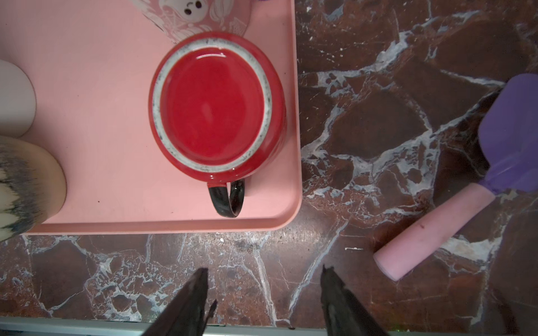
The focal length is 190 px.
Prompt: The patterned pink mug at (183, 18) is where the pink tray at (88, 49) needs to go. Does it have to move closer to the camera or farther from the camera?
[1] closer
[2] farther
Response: 1

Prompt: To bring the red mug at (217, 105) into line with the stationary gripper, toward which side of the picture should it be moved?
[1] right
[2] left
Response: 1

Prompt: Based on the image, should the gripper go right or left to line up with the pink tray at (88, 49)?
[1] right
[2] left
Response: 2

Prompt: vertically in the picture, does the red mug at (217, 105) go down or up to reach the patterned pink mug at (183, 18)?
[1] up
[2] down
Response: 1

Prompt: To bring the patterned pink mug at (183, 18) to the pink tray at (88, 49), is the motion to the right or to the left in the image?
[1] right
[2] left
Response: 2

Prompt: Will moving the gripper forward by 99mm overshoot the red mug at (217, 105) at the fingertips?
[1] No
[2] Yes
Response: 2

